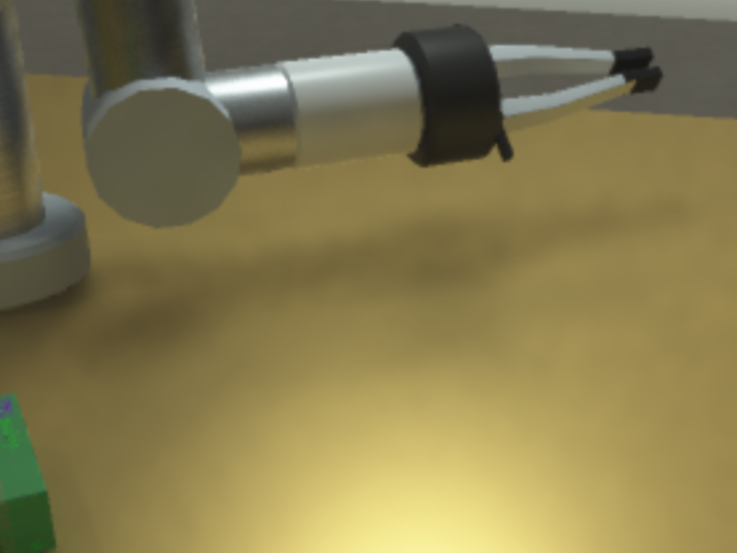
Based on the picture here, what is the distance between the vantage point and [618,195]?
88.6 cm

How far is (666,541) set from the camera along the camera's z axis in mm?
536

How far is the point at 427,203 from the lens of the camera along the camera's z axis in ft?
2.892

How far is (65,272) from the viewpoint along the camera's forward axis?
76.6 cm

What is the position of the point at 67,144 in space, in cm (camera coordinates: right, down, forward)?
(-22.0, -9.8, 100.2)

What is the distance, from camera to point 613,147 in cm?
97.4

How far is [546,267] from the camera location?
2.572 ft

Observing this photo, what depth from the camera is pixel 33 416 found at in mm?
651

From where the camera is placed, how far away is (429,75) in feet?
2.459

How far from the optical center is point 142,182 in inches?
28.03
